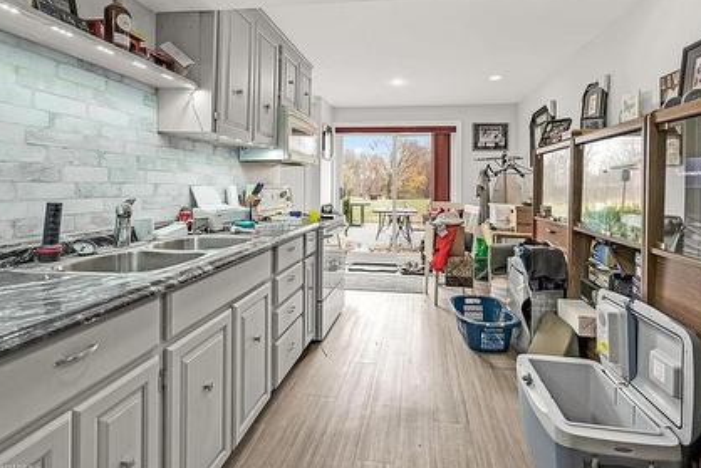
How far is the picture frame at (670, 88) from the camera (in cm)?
231.4
